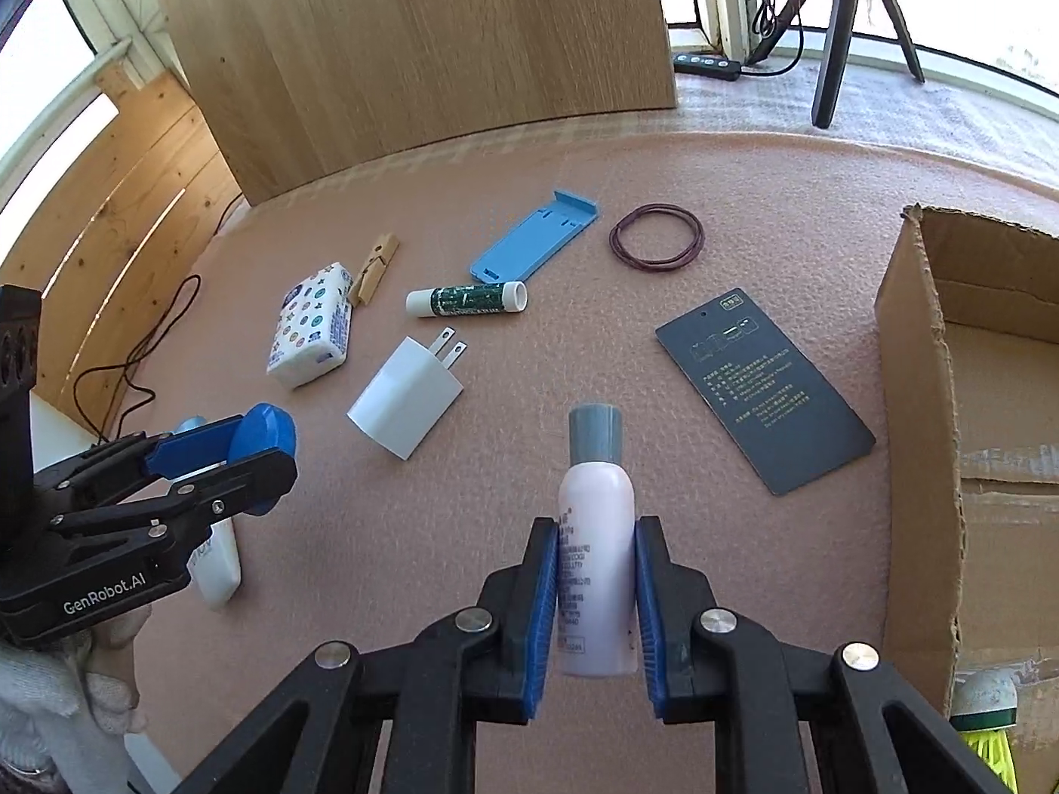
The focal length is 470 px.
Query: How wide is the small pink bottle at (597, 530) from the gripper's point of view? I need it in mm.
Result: 19
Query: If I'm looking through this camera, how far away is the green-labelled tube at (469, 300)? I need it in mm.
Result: 235
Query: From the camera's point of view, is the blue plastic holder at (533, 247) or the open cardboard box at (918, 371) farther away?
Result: blue plastic holder
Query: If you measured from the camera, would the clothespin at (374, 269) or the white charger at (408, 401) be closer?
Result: white charger
